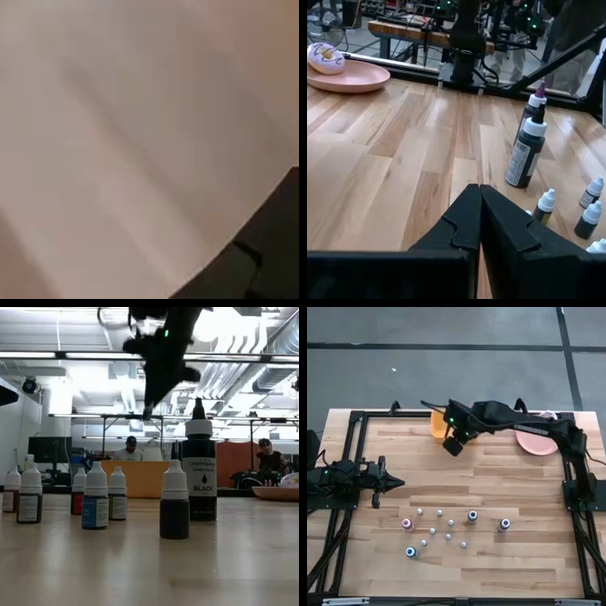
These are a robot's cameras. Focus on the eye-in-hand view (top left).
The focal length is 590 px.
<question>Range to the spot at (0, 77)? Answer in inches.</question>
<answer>12.6 in</answer>
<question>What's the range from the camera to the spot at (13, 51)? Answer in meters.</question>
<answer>0.320 m</answer>
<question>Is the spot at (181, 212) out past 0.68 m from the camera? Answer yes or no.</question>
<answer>No</answer>
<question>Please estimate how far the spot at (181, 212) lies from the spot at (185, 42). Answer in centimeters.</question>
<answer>8.6 cm</answer>
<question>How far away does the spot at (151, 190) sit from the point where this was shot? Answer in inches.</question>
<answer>11.9 in</answer>
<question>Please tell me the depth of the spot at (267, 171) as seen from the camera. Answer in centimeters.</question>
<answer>29.1 cm</answer>
